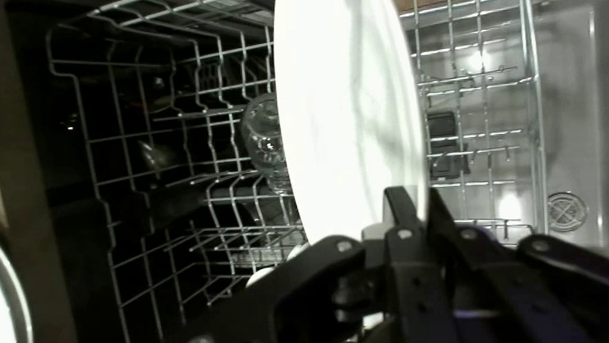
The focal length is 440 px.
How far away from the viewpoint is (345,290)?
0.393ft

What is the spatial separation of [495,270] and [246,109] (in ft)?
1.373

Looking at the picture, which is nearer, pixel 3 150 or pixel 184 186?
pixel 3 150

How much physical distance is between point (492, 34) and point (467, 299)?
84.5 cm

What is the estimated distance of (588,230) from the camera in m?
0.818

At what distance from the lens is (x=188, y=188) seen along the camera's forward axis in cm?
69.6

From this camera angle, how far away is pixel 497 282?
0.309ft

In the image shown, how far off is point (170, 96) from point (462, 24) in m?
0.574

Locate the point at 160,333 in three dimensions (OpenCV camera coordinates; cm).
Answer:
(-21.8, 24.6, 67.8)

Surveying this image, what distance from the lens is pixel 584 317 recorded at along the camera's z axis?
4.07 inches

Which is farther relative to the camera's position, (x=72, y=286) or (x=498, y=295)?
(x=72, y=286)

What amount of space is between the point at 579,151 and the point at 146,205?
77.7cm

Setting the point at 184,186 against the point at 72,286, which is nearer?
the point at 72,286

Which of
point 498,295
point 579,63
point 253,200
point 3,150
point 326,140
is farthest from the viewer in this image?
point 579,63

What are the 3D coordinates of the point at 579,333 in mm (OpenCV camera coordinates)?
(50, 29, 75)

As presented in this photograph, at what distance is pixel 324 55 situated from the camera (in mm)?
236

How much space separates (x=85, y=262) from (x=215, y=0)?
0.363m

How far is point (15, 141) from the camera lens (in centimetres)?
41.5

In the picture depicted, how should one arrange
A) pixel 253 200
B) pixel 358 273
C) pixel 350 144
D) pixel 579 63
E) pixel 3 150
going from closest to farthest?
pixel 358 273 → pixel 350 144 → pixel 3 150 → pixel 253 200 → pixel 579 63

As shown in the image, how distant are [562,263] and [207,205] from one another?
0.633 m

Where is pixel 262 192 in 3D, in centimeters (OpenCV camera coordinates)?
(-6.2, 3.2, 65.4)

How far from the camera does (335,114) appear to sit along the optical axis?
0.239 m

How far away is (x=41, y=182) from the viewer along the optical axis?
0.433 meters
